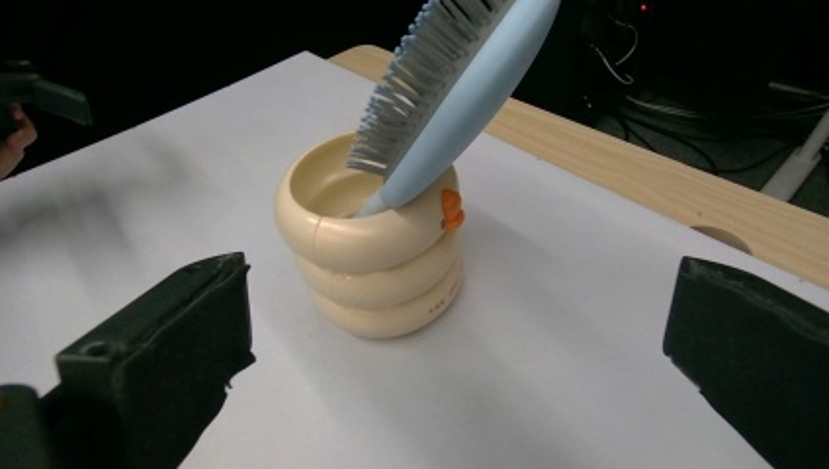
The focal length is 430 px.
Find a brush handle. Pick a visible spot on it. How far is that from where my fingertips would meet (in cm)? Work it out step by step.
Where the fingertips would meet: at (447, 259), depth ≈ 11.2 cm
Brush handle: at (493, 73), depth ≈ 12.8 cm
Ahead = object depth − fingertip depth = 12.8 − 11.2 = 1.6 cm
Right of the fingertips ≈ 1.5 cm
Down from the fingertips ≈ -5.5 cm
Distance = √(ahead² + right² + down²) = √(1.6² + 1.5² + (-5.5)²) = 5.9 cm
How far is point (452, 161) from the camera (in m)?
0.16
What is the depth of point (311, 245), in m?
0.21
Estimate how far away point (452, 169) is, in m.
0.23
